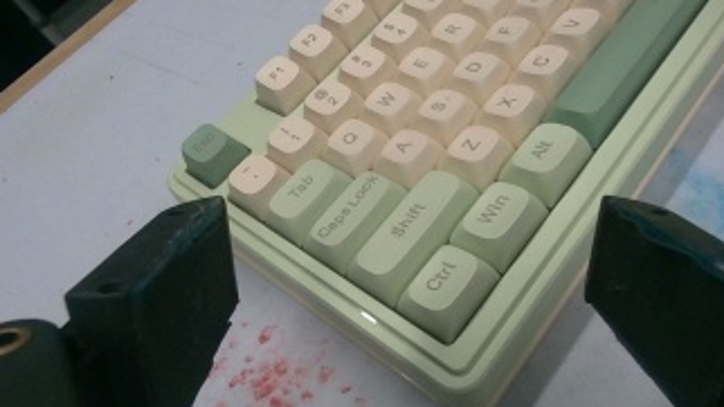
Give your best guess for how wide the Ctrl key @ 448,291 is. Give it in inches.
0.7in.

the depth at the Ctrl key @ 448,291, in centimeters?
12.0cm.

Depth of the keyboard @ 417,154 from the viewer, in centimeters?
14.6cm.

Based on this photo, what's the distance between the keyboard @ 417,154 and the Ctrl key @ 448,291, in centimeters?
4.7cm.

